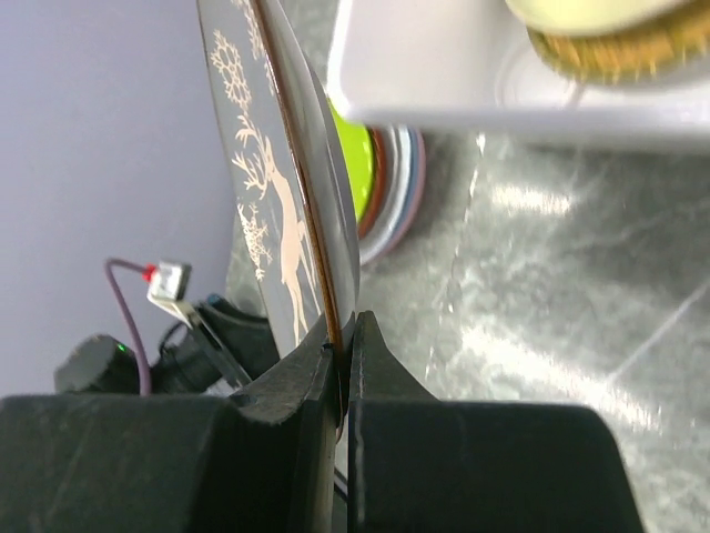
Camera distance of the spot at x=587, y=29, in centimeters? 27.6 centimeters
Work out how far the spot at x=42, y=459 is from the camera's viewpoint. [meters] 0.031 meters
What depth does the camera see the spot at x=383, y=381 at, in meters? 0.084 meters
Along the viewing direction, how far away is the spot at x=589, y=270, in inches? 12.9 inches
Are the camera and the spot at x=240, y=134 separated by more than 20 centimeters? yes
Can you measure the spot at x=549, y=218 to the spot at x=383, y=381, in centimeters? 31.1 centimeters
